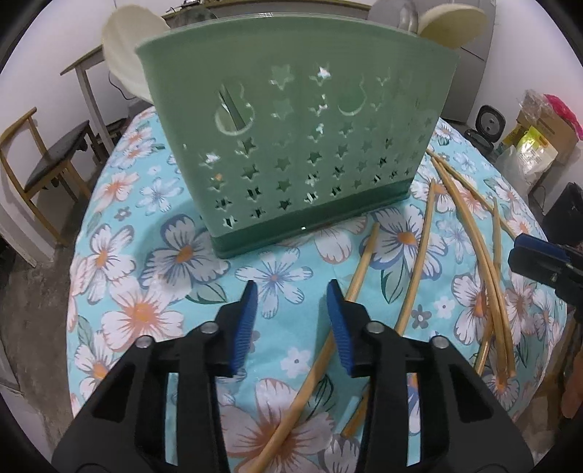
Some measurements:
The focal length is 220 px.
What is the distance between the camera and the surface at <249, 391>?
The depth is 9.9 centimetres.
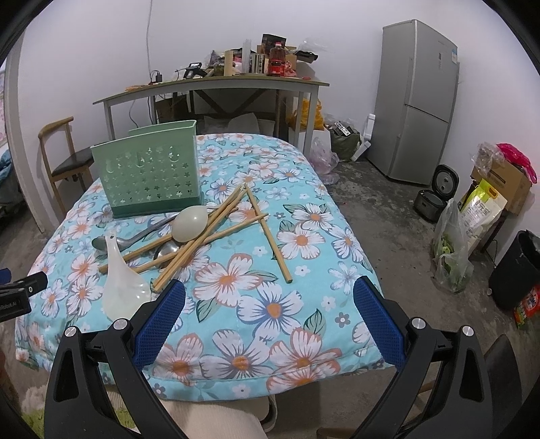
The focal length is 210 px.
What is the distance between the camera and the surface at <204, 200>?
The depth is 36.5 centimetres.
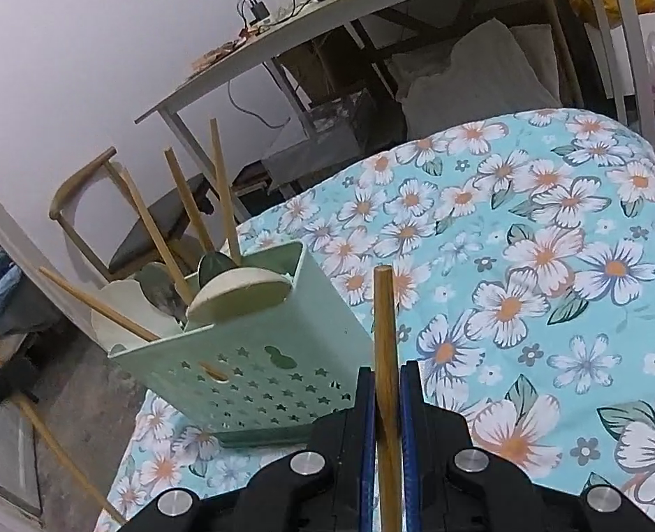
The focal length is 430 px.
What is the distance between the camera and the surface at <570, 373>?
The depth is 23.8 centimetres.
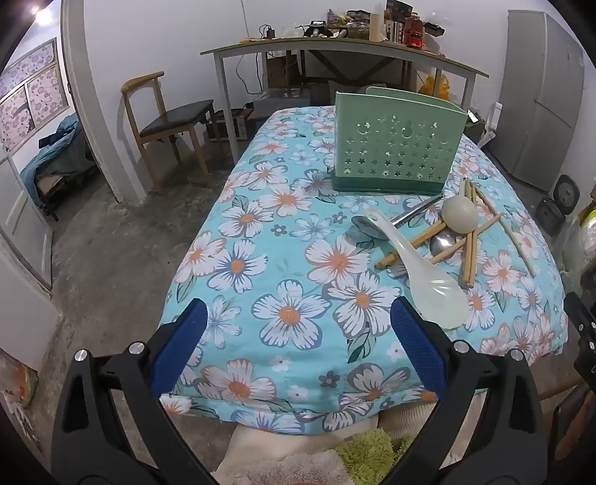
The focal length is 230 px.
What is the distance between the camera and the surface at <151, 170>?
The depth is 105.1 centimetres.
